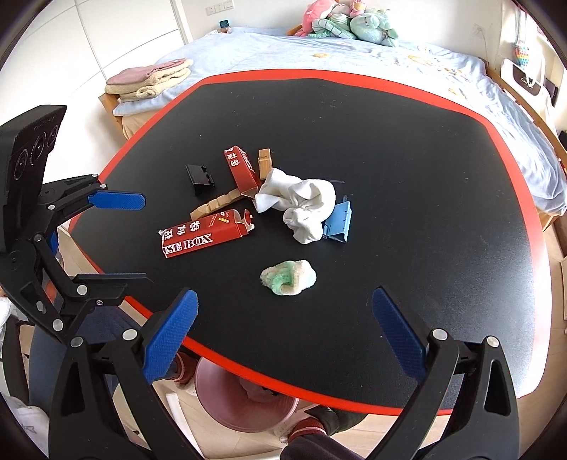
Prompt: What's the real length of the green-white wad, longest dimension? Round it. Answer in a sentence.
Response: At its longest, the green-white wad measures roughly 0.04 metres.

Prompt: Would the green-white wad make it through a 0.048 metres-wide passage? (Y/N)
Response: Y

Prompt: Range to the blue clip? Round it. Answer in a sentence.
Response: Looking through the camera, the blue clip is about 0.17 metres away.

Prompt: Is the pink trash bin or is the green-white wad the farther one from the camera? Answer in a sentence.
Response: Checking the pink trash bin against the green-white wad, the farther from the camera turns out to be the pink trash bin.

